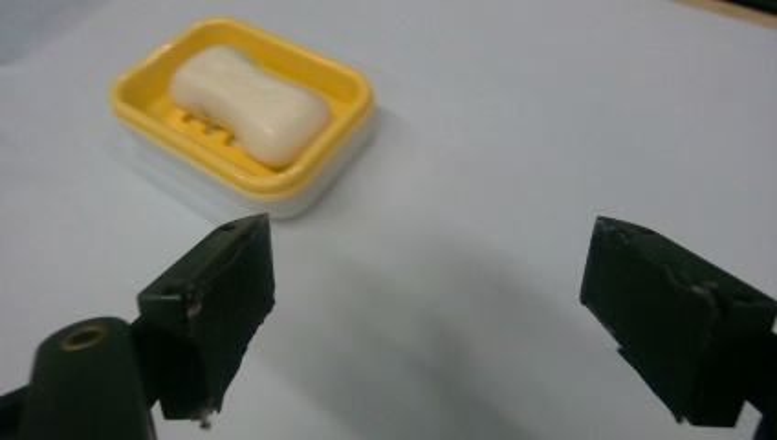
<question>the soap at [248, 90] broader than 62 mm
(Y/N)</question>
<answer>N</answer>
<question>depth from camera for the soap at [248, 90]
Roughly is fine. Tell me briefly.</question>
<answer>The camera is separated from the soap at [248, 90] by 20 cm.</answer>
